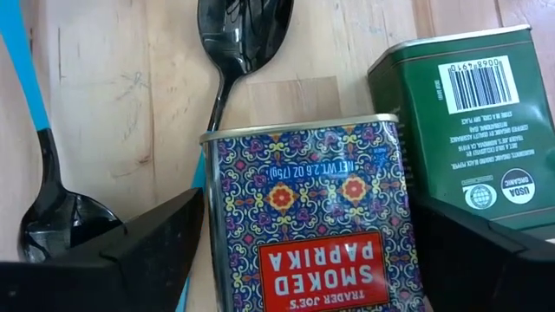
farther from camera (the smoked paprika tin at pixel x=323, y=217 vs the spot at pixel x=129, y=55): the spot at pixel x=129, y=55
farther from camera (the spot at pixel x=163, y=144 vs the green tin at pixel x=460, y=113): the spot at pixel x=163, y=144
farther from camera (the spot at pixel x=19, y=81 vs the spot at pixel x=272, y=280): the spot at pixel x=19, y=81
